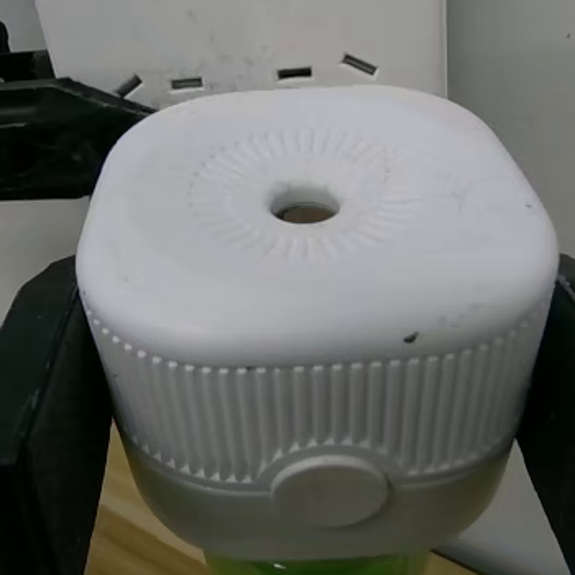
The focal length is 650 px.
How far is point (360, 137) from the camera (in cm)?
9.0
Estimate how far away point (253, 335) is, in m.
0.062
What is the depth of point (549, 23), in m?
0.169
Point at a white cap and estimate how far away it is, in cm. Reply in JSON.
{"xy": [319, 380], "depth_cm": 6.3}
